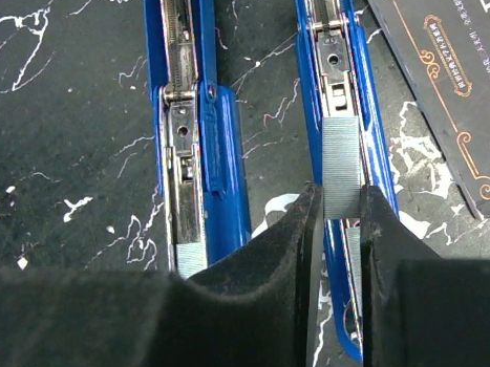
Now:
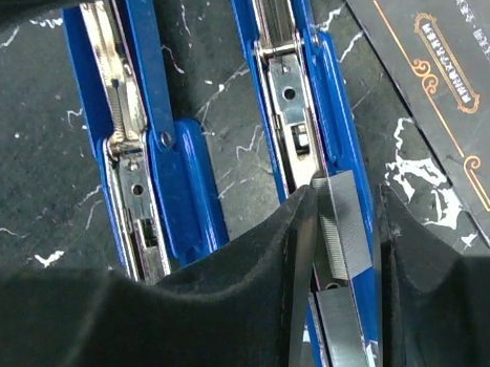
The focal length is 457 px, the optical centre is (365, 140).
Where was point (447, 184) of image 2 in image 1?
[441, 158]
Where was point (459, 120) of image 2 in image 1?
[454, 101]
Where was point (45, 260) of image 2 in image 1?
[73, 205]
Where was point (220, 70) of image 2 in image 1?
[259, 50]
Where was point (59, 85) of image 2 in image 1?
[116, 50]
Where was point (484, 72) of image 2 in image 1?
[476, 65]
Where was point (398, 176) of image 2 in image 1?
[400, 149]
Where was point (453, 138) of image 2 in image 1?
[449, 116]
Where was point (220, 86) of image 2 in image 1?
[257, 62]
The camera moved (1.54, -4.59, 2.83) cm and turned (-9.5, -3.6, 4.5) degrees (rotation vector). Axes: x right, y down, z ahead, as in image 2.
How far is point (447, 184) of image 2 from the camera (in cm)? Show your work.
Same point in image 1: (441, 158)
Lens distortion: small
Corrected for the turn = (441, 158) rotated by (9.5, 3.6, -4.5) degrees = (470, 74)
Parallax in y = 74 - 184 = -110 px
Pixels from centre = 74 - 140 = -66 px
Depth = (focal length * move down - pixels from centre * move ahead) / parallax = (457 * (-4.59) - (-66) * 2.83) / (-110) = (-2097.63 - (-186.78)) / (-110) = -1910.85 / (-110) = 17.4 cm
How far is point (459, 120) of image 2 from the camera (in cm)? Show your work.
Same point in image 1: (454, 101)
Lens distortion: small
Corrected for the turn = (454, 101) rotated by (9.5, 3.6, -4.5) degrees = (481, 13)
Parallax in y = 13 - 120 = -107 px
Pixels from centre = 13 - 140 = -127 px
Depth = (focal length * move down - pixels from centre * move ahead) / parallax = (457 * (-4.59) - (-127) * 2.83) / (-107) = (-2097.63 - (-359.41)) / (-107) = -1738.22 / (-107) = 16.2 cm
